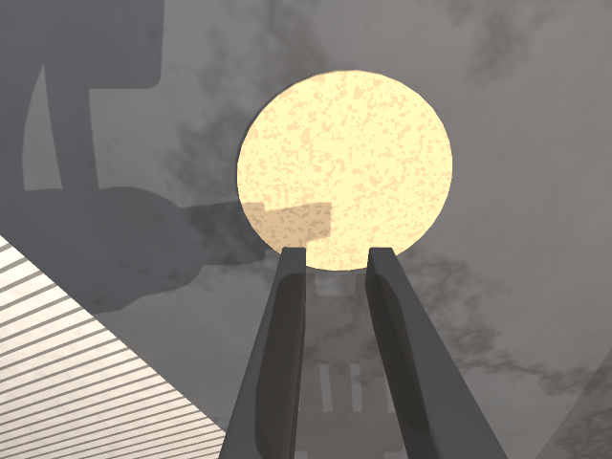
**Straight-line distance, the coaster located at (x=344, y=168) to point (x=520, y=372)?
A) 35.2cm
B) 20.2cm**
B) 20.2cm

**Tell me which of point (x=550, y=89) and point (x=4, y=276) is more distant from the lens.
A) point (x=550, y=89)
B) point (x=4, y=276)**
B) point (x=4, y=276)

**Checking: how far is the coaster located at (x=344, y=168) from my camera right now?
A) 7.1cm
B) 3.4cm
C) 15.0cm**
C) 15.0cm

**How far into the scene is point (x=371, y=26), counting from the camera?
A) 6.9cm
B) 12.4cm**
B) 12.4cm

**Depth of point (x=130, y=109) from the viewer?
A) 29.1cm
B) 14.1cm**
B) 14.1cm

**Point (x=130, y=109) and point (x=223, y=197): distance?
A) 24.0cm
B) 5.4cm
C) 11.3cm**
B) 5.4cm

